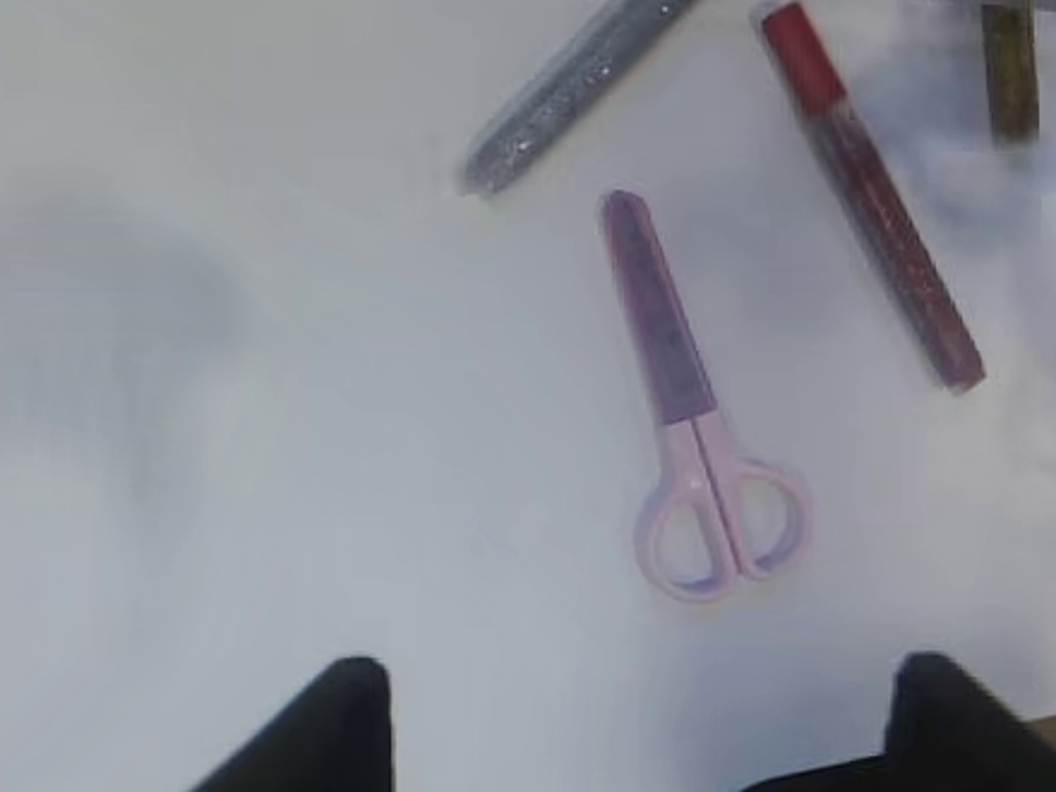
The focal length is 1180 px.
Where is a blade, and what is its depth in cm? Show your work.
Location: (658, 327)
Opposite edges: (614, 195), (689, 419)
Apparent size = √((689 - 614)² + (419 - 195)²) = 236 px
Physical size ≈ 6.9 cm
Distance from the camera = focal length · physical size / apparent size = 1180 · 6.9 / 236 = 34.5 cm
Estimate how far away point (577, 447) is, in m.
0.342
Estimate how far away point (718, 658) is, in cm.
35.3
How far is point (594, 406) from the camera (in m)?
0.344
